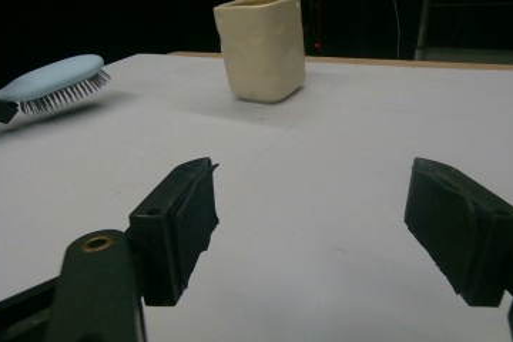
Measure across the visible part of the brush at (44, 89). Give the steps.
Actual span ≈ 5.4 cm
Opposite edges: (37, 70), (52, 108)
Span in pixels = √((52 − 37)² + (108 − 70)²) = 41 px
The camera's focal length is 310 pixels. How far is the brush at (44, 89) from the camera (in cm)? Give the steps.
Distance from the camera = focal length × actual span ÷ span in pixels = 310 × 5.4 ÷ 41 = 40.8 cm
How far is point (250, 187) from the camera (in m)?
0.241
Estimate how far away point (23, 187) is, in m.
0.277
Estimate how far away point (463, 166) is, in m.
0.234
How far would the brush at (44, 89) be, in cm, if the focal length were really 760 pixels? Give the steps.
Distance from the camera = focal length × actual span ÷ span in pixels = 760 × 5.4 ÷ 41 = 100.1 cm
